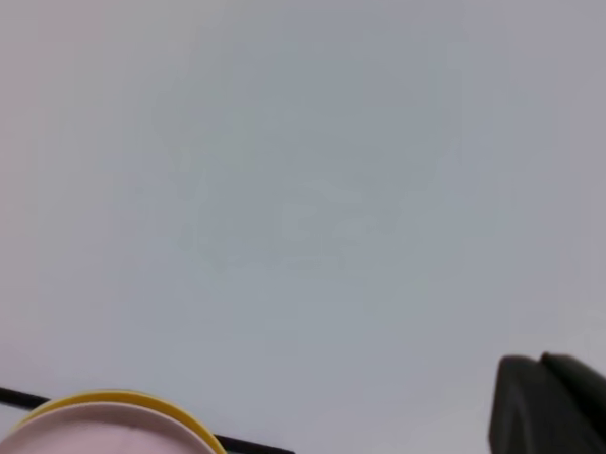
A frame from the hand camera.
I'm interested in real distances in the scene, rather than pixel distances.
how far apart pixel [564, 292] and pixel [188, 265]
34.0 centimeters.

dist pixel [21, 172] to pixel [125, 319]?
15.6 centimeters.

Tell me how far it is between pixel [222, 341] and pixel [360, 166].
20.0 centimeters.

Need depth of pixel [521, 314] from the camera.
56.9 centimeters.

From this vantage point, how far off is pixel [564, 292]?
56.9 centimeters.

